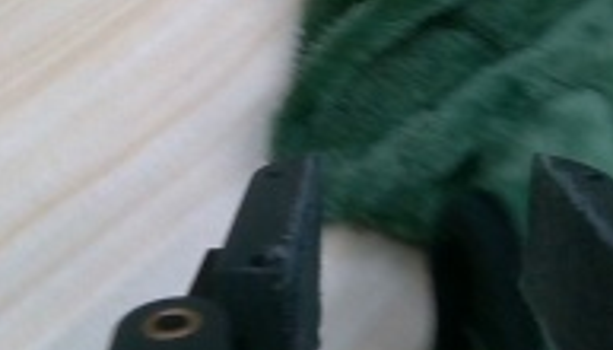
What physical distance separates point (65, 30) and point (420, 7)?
10.8 cm

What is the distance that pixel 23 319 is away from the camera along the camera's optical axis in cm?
16.7

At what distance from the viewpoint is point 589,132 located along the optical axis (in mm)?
144

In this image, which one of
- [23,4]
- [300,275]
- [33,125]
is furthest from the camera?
[23,4]

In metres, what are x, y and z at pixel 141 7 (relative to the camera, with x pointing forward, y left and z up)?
(0.215, 0.050, 0.051)

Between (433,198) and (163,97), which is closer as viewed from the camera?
(433,198)

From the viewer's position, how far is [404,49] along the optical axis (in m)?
0.169

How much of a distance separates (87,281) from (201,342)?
0.366 feet

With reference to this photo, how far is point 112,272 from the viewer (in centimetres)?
17.3

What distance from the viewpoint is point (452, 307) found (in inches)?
5.14

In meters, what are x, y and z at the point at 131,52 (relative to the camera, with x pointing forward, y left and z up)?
(0.207, 0.051, 0.036)

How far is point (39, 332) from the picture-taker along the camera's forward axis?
0.166 metres

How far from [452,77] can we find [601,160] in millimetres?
42

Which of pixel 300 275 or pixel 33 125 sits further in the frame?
pixel 33 125

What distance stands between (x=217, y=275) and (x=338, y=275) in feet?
0.326

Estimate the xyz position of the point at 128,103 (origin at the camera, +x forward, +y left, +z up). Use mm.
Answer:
(198, 49, 20)

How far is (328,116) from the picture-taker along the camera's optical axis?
0.562 ft

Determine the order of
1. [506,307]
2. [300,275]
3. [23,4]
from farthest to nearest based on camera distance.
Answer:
[23,4] > [506,307] > [300,275]

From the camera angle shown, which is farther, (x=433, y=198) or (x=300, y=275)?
(x=433, y=198)

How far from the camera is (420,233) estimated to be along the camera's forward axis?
0.169 meters

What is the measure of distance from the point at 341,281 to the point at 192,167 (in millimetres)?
51

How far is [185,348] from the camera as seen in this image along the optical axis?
0.224 ft

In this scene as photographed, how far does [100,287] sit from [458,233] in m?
0.095
